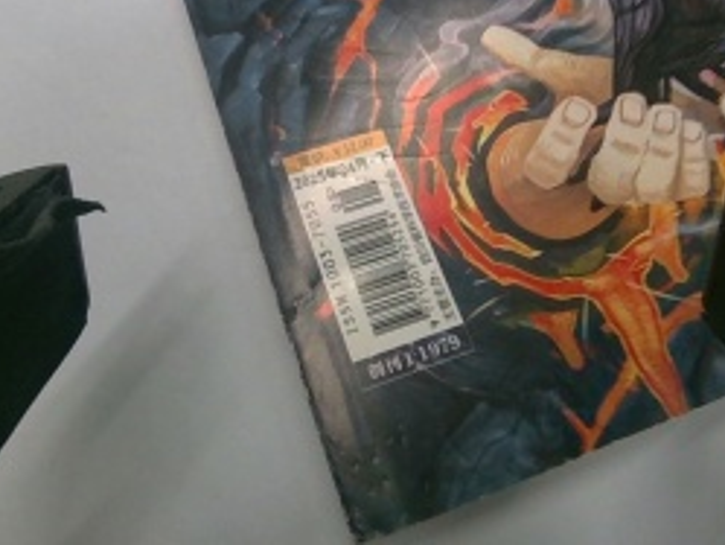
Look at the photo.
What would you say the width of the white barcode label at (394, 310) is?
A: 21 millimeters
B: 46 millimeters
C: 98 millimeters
A
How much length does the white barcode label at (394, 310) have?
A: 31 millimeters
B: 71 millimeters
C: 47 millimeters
C
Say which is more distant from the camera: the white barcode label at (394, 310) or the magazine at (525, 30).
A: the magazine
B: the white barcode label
A
